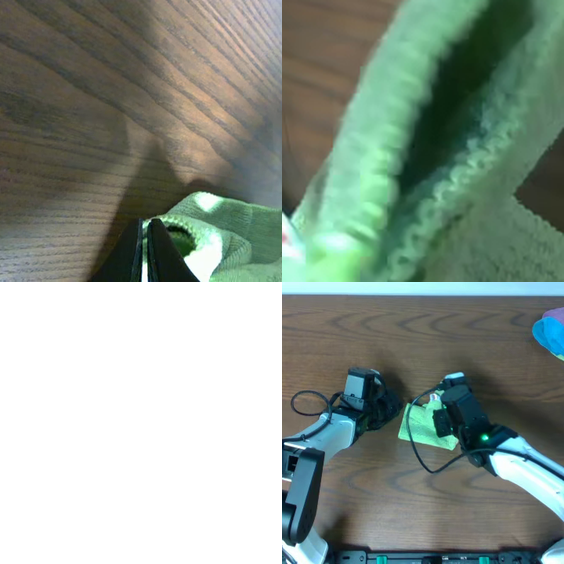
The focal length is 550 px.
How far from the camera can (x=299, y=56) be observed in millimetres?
226

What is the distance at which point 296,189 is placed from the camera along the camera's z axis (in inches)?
8.08

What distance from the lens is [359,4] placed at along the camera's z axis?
0.773 ft

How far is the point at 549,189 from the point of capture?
0.205 m

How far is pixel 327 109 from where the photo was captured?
21.8 centimetres

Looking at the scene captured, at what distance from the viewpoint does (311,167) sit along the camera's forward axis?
20.8cm

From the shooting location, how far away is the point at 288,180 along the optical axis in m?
0.207

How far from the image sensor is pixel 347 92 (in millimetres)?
221
